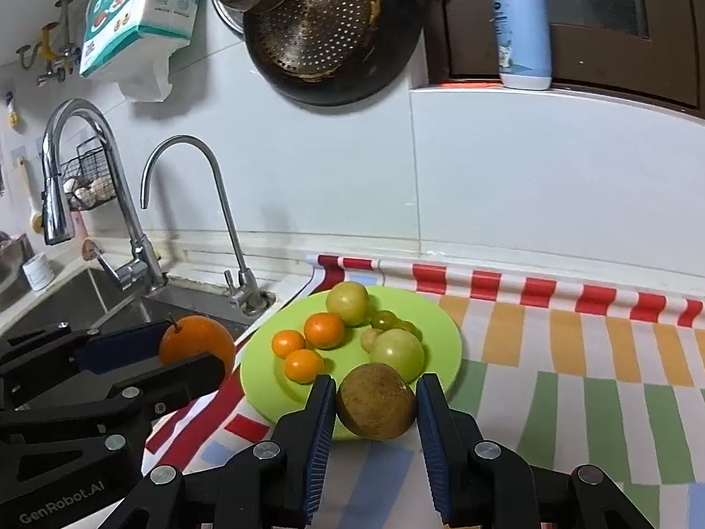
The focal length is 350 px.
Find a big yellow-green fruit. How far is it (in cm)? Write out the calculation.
Pixel: (346, 300)
Edges: (325, 303), (369, 303)
Span in the image = 369 - 325 = 44 px
True span ≈ 4.7 cm
Depth = focal length × true span / span in the image = 350 × 4.7 / 44 = 37.4 cm
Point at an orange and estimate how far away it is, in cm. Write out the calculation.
Pixel: (324, 328)
Edges: (303, 330), (344, 330)
Span in the image = 344 - 303 = 41 px
True span ≈ 4.2 cm
Depth = focal length × true span / span in the image = 350 × 4.2 / 41 = 35.9 cm
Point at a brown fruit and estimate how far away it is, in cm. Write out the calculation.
Pixel: (375, 402)
Edges: (347, 374), (404, 432)
Span in the image = √((404 - 347)² + (432 - 374)²) = 81 px
True span ≈ 2.7 cm
Depth = focal length × true span / span in the image = 350 × 2.7 / 81 = 11.7 cm
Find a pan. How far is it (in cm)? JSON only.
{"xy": [346, 30], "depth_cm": 28.2}
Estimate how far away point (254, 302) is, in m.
0.469
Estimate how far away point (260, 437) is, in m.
0.270
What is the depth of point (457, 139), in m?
0.350
